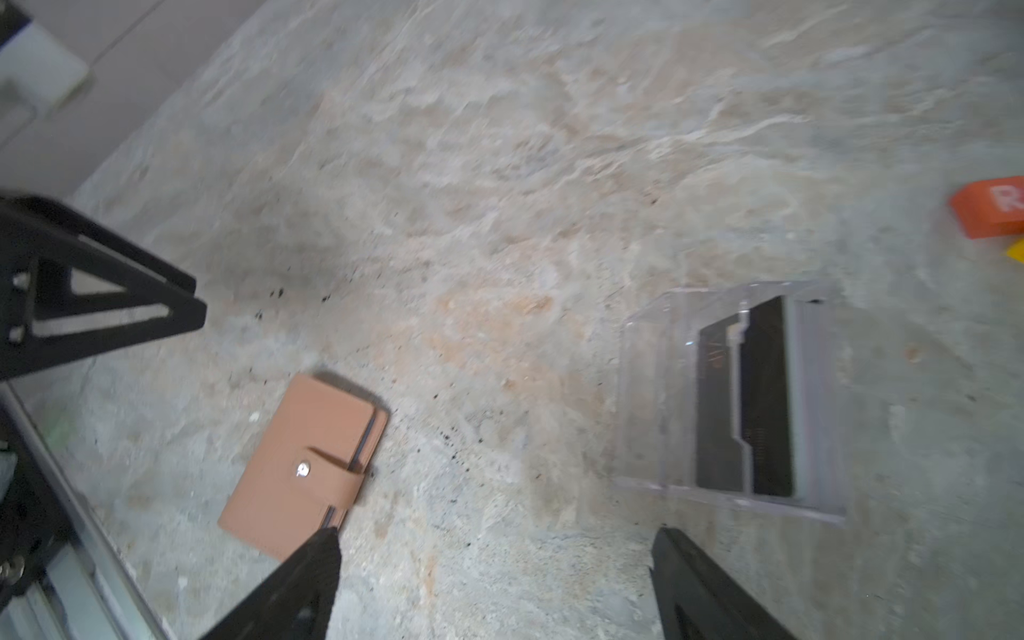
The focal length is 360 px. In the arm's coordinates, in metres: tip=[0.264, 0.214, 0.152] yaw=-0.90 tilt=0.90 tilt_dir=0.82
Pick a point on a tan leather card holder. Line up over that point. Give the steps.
Tan leather card holder: at (300, 483)
Spot straight below the gripper: (540, 526)
Gap right in the picture ≈ -0.161 m
Gap up in the picture ≈ 0.023 m
Picture right, in the arm's axes = (cos(yaw), sin(yaw)) = (cos(-0.90), sin(-0.90)) = (0.622, -0.783)
Picture up, in the arm's axes = (-sin(yaw), cos(yaw)) = (0.783, 0.622)
Move = gap right × picture right + gap up × picture up = -0.161 × (0.622, -0.783) + 0.023 × (0.783, 0.622) = (-0.082, 0.140) m
Goal = tip + move = (0.264, 0.214) + (-0.082, 0.140) = (0.182, 0.354) m
Length of the move = √((-0.082)² + 0.140²) = 0.162 m
Lined up before moving (within 0.02 m)? 0.162 ≥ 0.02, so no
